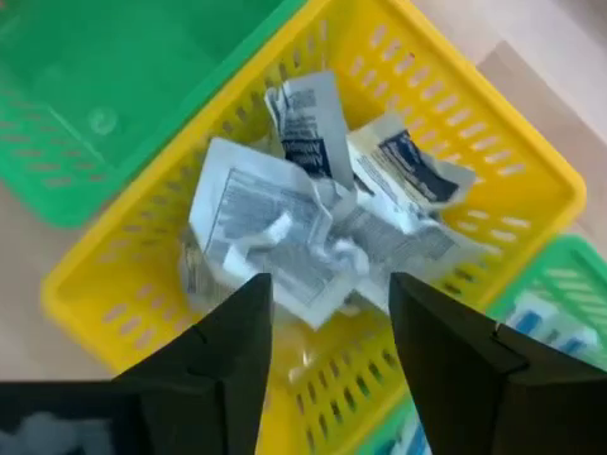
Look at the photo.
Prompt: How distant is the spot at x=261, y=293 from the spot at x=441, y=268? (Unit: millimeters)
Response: About 102 millimeters

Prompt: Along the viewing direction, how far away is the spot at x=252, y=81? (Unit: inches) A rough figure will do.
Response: About 5 inches

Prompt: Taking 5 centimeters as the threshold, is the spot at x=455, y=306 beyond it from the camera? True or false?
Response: True

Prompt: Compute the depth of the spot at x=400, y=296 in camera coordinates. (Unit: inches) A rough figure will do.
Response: About 4 inches

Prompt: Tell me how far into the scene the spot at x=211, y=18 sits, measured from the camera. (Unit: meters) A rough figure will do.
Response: About 0.19 meters

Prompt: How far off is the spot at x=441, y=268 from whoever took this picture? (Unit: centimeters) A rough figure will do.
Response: About 17 centimeters

